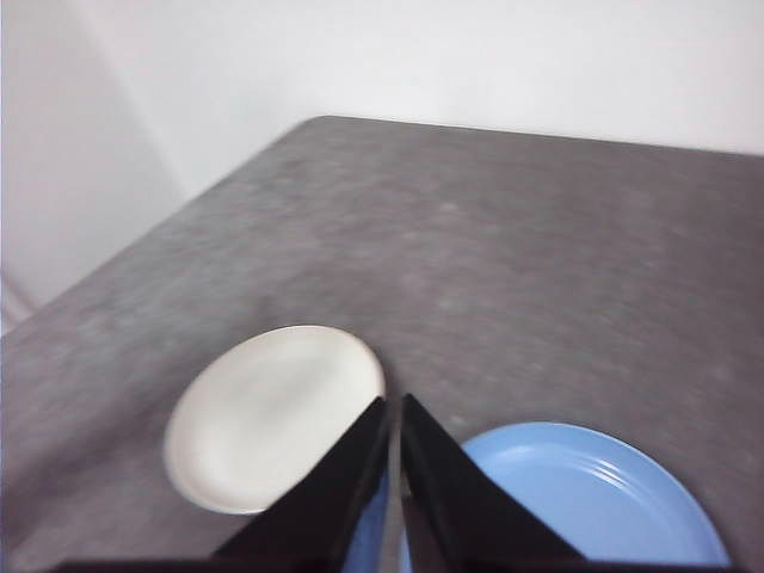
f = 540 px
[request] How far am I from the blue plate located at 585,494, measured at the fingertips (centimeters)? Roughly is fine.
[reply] 33 centimeters
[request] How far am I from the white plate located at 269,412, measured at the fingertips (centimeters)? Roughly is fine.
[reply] 42 centimeters
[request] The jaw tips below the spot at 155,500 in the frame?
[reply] no
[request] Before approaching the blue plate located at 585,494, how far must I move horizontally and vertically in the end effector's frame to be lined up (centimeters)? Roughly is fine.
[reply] 14 centimeters right and 21 centimeters down
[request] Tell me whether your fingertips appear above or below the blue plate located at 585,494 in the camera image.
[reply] above
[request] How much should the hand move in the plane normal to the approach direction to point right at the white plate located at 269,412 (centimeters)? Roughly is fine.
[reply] 12 centimeters left and 23 centimeters down
